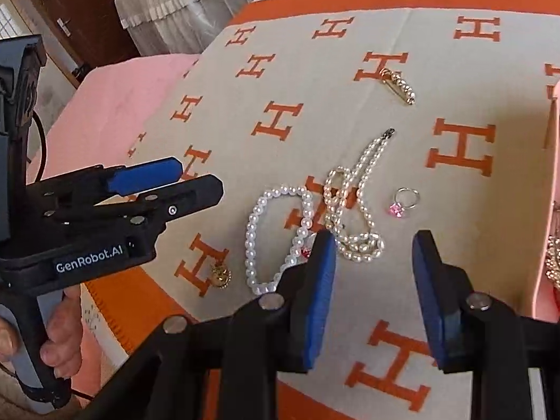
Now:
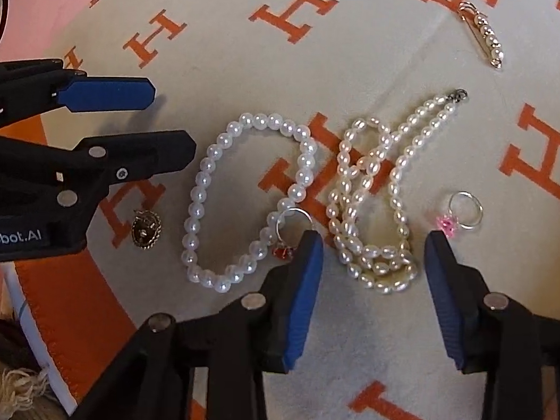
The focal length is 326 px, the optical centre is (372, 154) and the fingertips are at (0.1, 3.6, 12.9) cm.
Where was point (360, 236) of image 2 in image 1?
[346, 233]
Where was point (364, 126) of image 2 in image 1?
[335, 173]
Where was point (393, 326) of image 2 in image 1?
[381, 280]
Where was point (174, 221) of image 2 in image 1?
[238, 265]
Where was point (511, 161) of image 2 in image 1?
[433, 158]
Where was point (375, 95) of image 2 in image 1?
[338, 153]
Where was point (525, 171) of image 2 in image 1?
[445, 160]
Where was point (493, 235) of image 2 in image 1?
[431, 206]
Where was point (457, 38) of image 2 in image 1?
[382, 96]
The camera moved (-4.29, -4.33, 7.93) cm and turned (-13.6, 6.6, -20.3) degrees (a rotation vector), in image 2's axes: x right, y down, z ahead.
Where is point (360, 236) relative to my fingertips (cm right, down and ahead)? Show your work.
Same point in image 1: (346, 233)
Lens distortion: small
Without the rotation = (346, 233) rotated by (13.6, -6.6, 20.3) degrees = (297, 136)
Parallax in y = 136 - 236 = -100 px
Pixels from centre = 136 - 154 = -18 px
Depth = (focal length * move down - pixels from centre * move ahead) / parallax = (326 * (-4.33) - (-18) * 7.93) / (-100) = (-1411.58 - (-142.74)) / (-100) = -1268.84 / (-100) = 12.7 cm
Right of the camera = (x - centre x) * depth / focal length = (360 - 372) * 12.7 / 326 = -0.5 cm
Down from the camera = (y - centre y) * depth / focal length = (236 - 154) * 12.7 / 326 = 3.2 cm
Offset = (right, down, depth) - fingertips = (-0.5, 3.2, 12.7) - (0.1, 3.6, 12.9) = (-0.6, -0.4, -0.2) cm
Is that point where the fingertips would close? yes
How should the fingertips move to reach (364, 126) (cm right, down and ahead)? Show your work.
Same point in image 1: (335, 173)
Lens distortion: small
Without the rotation = (335, 173) rotated by (13.6, -6.6, 20.3) degrees = (305, 75)
Parallax in x = 305 - 364 = -59 px
Pixels from centre = 305 - 372 = -67 px
Depth = (focal length * move right - pixels from centre * move ahead) / parallax = (326 * (-4.29) - (-67) * 7.93) / (-59) = (-1398.54 - (-531.31)) / (-59) = -867.23 / (-59) = 14.7 cm
Right of the camera = (x - centre x) * depth / focal length = (364 - 372) * 14.7 / 326 = -0.4 cm
Down from the camera = (y - centre y) * depth / focal length = (126 - 154) * 14.7 / 326 = -1.3 cm
Offset = (right, down, depth) - fingertips = (-0.4, -1.3, 14.7) - (0.1, 3.6, 12.9) = (-0.5, -4.9, 1.8) cm
Is that point where the fingertips would close? no
